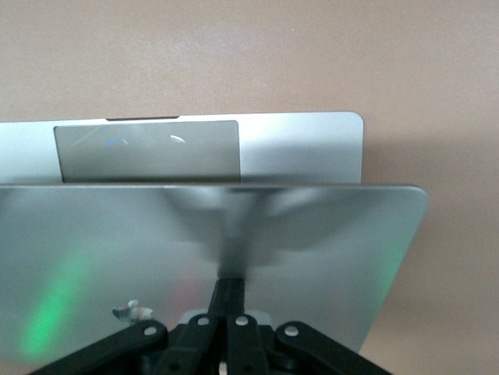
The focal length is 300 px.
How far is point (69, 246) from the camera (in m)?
0.15
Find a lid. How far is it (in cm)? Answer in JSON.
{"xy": [139, 242], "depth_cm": 14.7}
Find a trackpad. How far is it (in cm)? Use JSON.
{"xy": [147, 148], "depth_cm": 21.7}
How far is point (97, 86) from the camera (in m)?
0.22
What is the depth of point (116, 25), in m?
0.21
